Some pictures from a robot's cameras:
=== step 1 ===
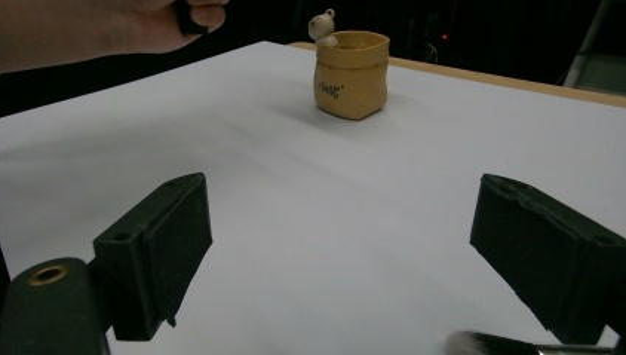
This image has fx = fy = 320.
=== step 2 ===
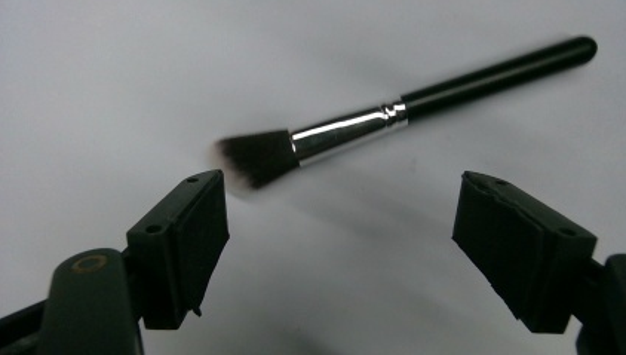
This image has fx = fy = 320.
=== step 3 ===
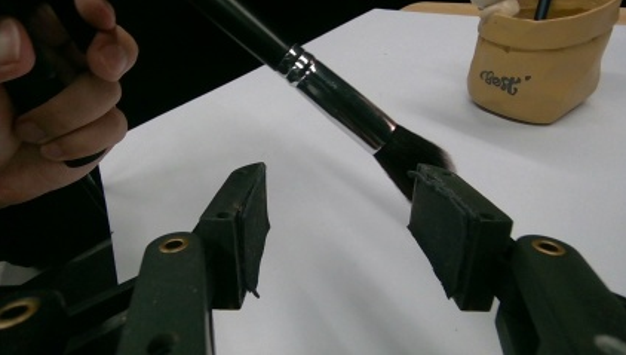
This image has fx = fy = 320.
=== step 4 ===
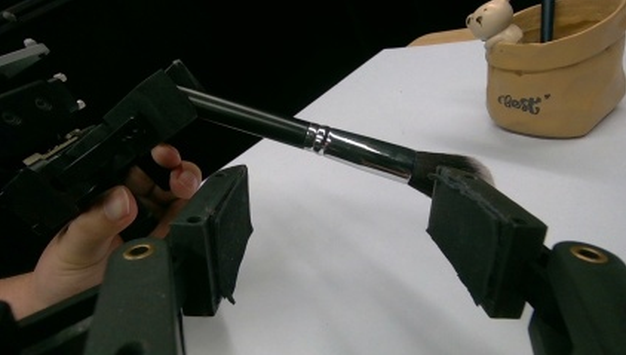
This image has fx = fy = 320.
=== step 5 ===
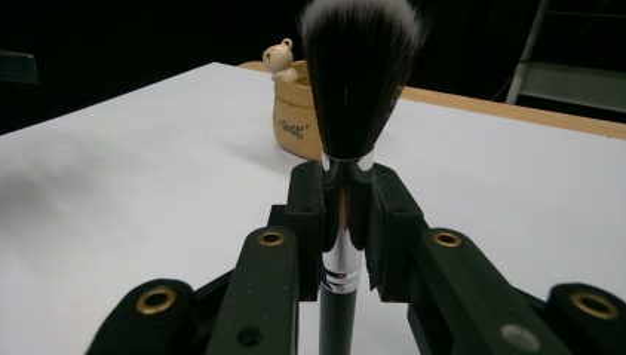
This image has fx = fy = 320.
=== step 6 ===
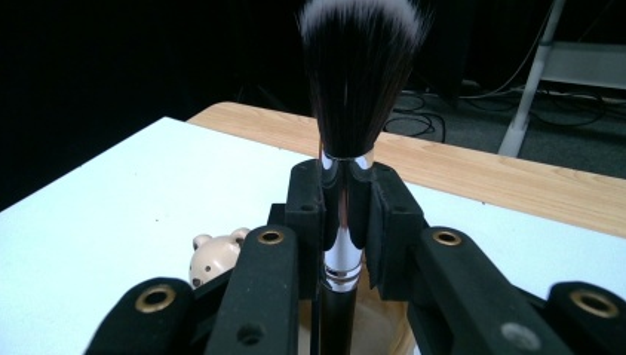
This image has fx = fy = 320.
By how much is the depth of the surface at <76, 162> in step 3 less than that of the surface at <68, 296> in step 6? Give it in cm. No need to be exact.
4
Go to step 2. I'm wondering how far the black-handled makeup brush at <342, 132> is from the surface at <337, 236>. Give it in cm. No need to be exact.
4
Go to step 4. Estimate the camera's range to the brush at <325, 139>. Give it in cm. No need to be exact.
14
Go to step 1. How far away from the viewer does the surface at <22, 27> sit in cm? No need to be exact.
22
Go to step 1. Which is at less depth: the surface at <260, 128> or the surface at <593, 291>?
surface at <593, 291>
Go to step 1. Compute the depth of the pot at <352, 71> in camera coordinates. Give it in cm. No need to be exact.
32
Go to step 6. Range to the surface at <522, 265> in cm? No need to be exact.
20
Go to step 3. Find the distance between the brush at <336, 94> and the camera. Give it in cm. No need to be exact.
11
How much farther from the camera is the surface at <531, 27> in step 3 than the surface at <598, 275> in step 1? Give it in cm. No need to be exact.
14
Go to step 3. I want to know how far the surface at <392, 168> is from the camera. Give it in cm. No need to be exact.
11
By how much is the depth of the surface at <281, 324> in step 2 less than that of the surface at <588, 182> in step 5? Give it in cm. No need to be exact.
13
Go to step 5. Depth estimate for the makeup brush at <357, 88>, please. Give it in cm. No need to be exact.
6
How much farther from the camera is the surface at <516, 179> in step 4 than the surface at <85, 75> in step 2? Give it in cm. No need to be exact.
8
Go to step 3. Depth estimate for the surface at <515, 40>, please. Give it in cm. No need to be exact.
21
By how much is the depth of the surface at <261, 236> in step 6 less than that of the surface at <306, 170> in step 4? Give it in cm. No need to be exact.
30
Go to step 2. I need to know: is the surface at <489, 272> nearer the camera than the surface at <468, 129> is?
Yep.
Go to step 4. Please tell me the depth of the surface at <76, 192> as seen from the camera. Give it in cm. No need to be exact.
14
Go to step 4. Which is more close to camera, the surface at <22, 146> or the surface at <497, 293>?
surface at <497, 293>
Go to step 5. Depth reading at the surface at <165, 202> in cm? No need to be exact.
28
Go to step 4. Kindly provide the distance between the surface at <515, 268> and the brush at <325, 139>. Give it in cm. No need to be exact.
8
